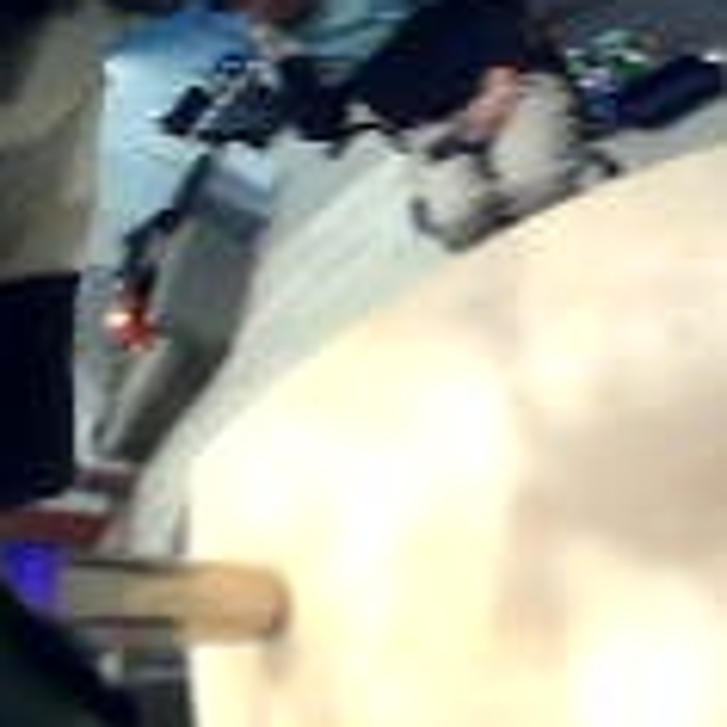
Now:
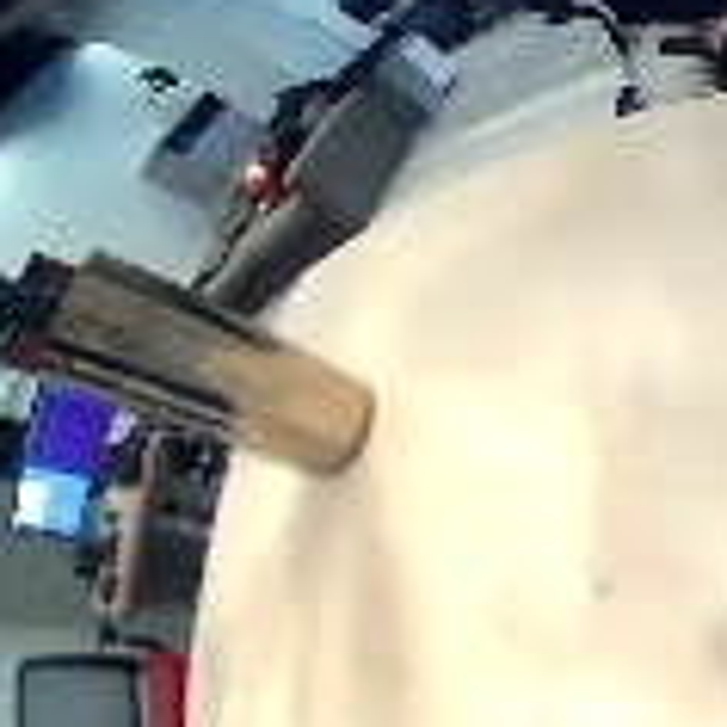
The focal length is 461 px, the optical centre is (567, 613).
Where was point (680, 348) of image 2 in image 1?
[452, 521]
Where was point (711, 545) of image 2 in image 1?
[493, 646]
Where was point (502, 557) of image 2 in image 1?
[393, 677]
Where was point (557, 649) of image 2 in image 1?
[436, 725]
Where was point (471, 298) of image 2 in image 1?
[326, 493]
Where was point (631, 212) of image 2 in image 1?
[407, 408]
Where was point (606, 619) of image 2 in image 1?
[455, 701]
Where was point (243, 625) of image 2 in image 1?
out of view
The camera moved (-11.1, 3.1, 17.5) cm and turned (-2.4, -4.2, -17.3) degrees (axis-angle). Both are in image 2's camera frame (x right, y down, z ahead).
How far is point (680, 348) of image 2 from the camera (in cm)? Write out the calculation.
In image 1: (452, 521)
Lens distortion: too large to triangulate
Depth by eye: about 25.0 cm
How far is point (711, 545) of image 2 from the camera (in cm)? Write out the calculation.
In image 1: (493, 646)
Lens distortion: small
Without the rotation = (493, 646) rotated by (2.4, 4.2, 17.3) degrees = (523, 609)
Parallax in x = 523 - 711 = -188 px
Pixels from centre = 523 - 567 = -44 px
Depth = (focal length * move right - pixels from centre * move ahead) / parallax = (461 * (-11.1) - (-44) * 17.5) / (-188) = (-5117.1 - (-770)) / (-188) = -4347.1 / (-188) = 23.1 cm
